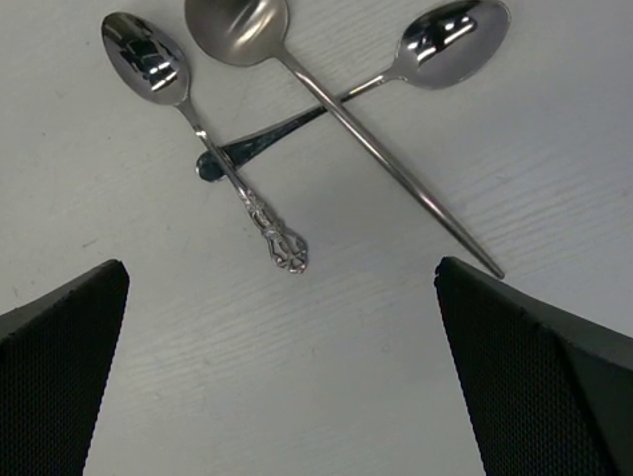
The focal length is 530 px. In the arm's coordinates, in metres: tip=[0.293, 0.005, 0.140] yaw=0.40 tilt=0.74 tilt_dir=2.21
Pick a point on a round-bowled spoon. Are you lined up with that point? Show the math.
Round-bowled spoon: at (238, 7)
Spot straight below the gripper: (337, 190)
Offset right in the picture ≈ -0.045 m
Offset up in the picture ≈ 0.089 m
Picture right, in the arm's axes = (cos(yaw), sin(yaw)) = (cos(0.40), sin(0.40)) = (0.921, 0.389)
Picture up, in the arm's axes = (-sin(yaw), cos(yaw)) = (-0.389, 0.921)
Move = offset right × picture right + offset up × picture up = -0.045 × (0.921, 0.389) + 0.089 × (-0.389, 0.921) = (-0.076, 0.064) m
Target = tip + move = (0.293, 0.005) + (-0.076, 0.064) = (0.217, 0.069) m
Distance to move = √((-0.076)² + 0.064²) = 0.099 m
Lined up (within 0.02 m)? 0.099 ≥ 0.02, so no
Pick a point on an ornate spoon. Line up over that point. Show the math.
Ornate spoon: at (146, 54)
Spot straight below the gripper: (337, 190)
Offset right in the picture ≈ -0.092 m
Offset up in the picture ≈ 0.069 m
Picture right, in the arm's axes = (cos(yaw), sin(yaw)) = (cos(0.40), sin(0.40)) = (0.921, 0.389)
Picture up, in the arm's axes = (-sin(yaw), cos(yaw)) = (-0.389, 0.921)
Move = offset right × picture right + offset up × picture up = -0.092 × (0.921, 0.389) + 0.069 × (-0.389, 0.921) = (-0.112, 0.028) m
Target = tip + move = (0.293, 0.005) + (-0.112, 0.028) = (0.181, 0.033) m
Distance to move = √((-0.112)² + 0.028²) = 0.115 m
Lined up already (within 0.02 m)? 0.115 ≥ 0.02, so no
